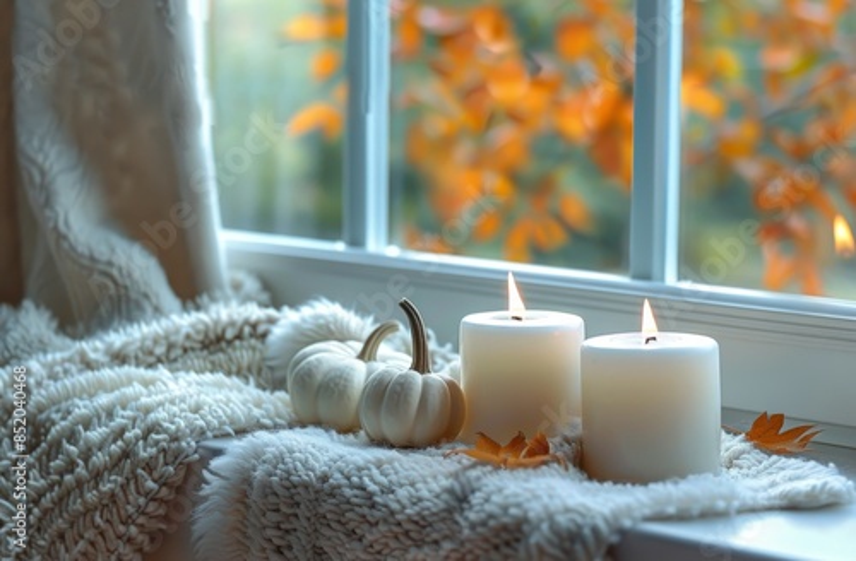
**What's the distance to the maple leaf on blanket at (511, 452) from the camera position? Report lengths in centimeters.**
115 cm.

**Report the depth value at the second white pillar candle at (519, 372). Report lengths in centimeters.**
118 cm.

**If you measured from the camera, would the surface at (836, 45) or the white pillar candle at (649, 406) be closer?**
The white pillar candle at (649, 406).

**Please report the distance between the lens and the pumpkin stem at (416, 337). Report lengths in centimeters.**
123 cm.

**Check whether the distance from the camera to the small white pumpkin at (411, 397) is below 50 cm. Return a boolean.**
False

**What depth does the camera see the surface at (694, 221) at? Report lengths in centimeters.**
136 cm.

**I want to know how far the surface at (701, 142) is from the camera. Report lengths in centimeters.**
135 cm.

